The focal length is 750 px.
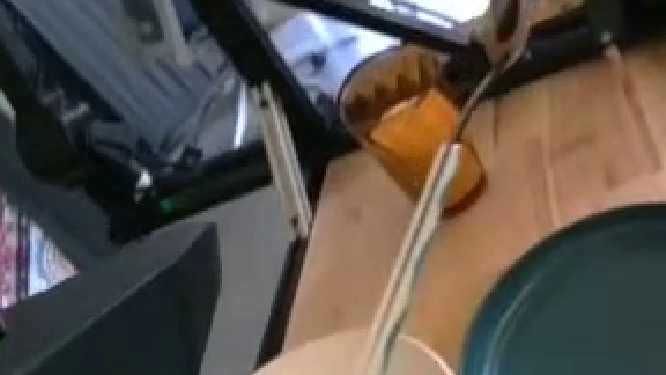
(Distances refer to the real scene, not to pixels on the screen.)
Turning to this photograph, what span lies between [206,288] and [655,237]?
0.403 m

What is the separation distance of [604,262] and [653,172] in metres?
0.104

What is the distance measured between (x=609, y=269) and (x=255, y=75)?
1.303 feet

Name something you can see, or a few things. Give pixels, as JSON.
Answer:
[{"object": "spoon", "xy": [422, 225]}]

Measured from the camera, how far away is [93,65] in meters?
3.062

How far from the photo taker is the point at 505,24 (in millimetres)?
229

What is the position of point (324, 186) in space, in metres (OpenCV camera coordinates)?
(-0.005, -0.002, 0.762)

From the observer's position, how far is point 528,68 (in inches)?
27.18

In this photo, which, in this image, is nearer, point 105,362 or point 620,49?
point 105,362

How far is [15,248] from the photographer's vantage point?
2.352 m

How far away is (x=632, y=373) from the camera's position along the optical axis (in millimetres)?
408

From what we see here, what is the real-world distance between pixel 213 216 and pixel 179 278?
0.742 meters

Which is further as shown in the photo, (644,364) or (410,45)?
(410,45)

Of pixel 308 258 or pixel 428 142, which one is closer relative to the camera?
pixel 428 142

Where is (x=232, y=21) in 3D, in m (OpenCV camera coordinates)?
(-0.089, -0.151, 0.694)

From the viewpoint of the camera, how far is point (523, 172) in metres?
0.603

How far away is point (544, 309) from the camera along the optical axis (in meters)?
0.463

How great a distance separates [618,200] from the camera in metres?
0.519
